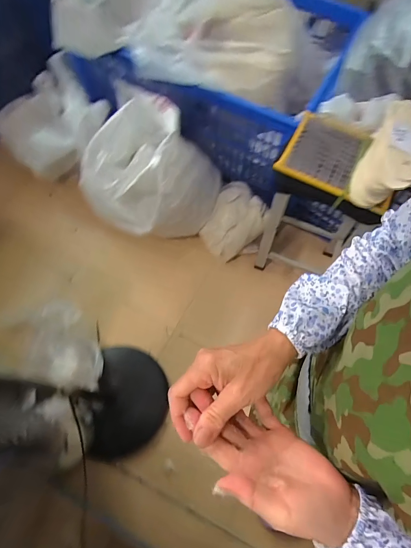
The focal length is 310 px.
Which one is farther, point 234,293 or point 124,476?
point 234,293

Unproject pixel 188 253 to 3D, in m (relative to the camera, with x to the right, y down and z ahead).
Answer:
(-0.066, -0.080, 1.320)

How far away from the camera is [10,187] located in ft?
4.404

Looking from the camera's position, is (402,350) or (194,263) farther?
(194,263)

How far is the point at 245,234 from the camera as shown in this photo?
1233 mm

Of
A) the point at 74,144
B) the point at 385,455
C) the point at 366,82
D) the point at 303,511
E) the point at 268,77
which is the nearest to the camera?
the point at 385,455

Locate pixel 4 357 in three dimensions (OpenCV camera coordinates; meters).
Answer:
(-0.716, 0.306, 1.152)

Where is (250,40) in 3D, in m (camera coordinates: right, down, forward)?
(0.169, -0.843, 1.169)

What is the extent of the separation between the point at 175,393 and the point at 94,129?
4.100 ft

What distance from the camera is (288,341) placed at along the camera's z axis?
290 millimetres

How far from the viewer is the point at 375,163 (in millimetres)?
732

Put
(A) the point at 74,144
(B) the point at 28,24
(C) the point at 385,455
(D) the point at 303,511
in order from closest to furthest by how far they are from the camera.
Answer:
(C) the point at 385,455
(D) the point at 303,511
(A) the point at 74,144
(B) the point at 28,24

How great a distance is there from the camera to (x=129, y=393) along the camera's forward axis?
1.147 meters

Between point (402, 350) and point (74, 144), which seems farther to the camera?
point (74, 144)

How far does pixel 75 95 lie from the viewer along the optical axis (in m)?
1.233

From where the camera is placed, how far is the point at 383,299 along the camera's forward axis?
0.245 meters

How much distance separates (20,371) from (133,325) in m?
0.427

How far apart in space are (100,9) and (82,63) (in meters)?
0.231

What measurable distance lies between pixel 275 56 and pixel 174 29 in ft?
1.223

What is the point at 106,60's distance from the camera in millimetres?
1224

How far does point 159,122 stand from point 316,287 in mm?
1065

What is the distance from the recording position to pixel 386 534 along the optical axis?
0.223m

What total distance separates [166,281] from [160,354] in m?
0.290
